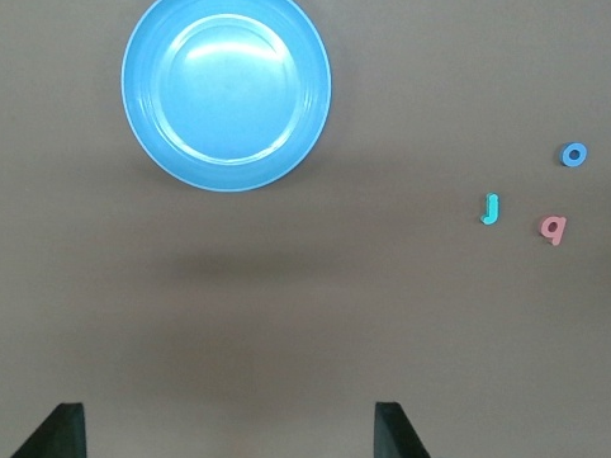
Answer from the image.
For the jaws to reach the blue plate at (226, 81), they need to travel 1 in to the left, 7 in up and 13 in forward.
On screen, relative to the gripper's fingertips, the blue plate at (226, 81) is higher.
